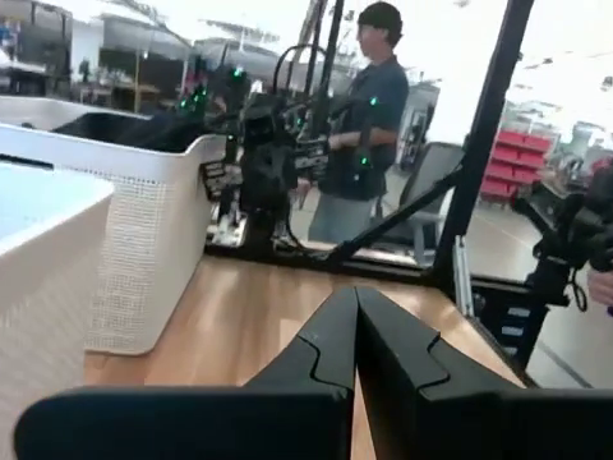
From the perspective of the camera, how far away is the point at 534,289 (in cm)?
86.8

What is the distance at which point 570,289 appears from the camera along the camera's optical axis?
2.856 feet

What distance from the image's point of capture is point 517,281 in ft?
2.948

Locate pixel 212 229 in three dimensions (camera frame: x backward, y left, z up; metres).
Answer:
(-0.842, 0.189, 0.001)

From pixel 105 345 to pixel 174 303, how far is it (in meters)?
0.120

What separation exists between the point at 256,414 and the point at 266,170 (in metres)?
0.533

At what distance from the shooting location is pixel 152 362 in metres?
0.449

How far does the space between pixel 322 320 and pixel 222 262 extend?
697mm

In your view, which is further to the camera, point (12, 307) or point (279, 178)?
point (279, 178)

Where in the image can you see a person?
(368,122)

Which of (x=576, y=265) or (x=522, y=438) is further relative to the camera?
(x=576, y=265)

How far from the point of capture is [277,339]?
54.1 centimetres

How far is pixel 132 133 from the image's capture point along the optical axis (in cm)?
61.5

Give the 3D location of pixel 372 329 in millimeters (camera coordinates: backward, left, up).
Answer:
(-80, -13, -19)

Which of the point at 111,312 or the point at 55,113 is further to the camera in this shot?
the point at 55,113

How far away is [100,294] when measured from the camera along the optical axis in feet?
1.367

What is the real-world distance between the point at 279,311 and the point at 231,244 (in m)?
0.220

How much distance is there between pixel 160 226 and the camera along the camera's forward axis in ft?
1.313
